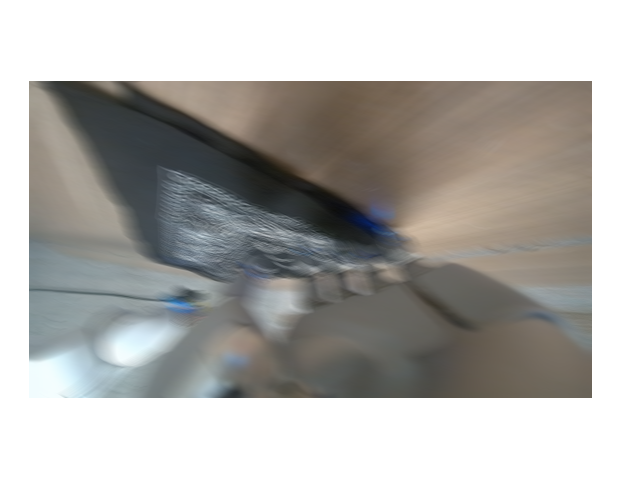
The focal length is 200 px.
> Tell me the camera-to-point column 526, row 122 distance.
8.7 centimeters.
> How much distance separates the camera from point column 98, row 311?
60.6 centimeters.
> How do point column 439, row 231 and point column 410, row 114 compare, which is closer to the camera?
Point column 410, row 114.
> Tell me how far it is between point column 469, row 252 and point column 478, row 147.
18.7 centimeters.
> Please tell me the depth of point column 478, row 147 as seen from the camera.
10.1 centimeters.
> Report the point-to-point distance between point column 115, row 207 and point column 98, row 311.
62.5 centimeters.
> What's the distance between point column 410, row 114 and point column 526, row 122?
5.1 centimeters.
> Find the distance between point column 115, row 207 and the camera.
21.7 centimeters.
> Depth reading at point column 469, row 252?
24.1 centimeters.
